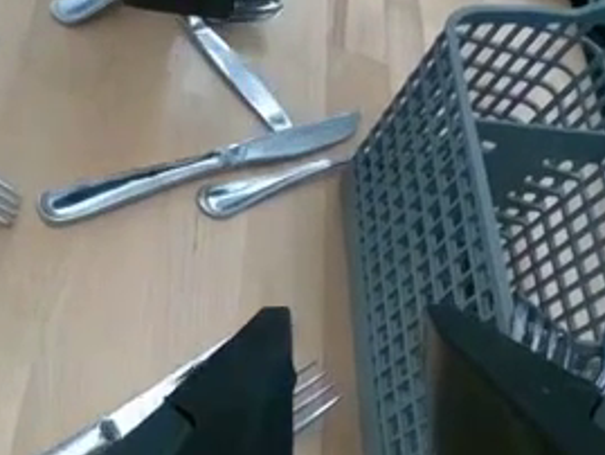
Measured from the camera, the farther of the spot at (30, 176) and the spot at (178, 77) is the spot at (178, 77).
The estimated depth of the spot at (41, 242) from the camera is 35.3 cm.
The scene depth at the spot at (401, 379) is 34.1 cm.
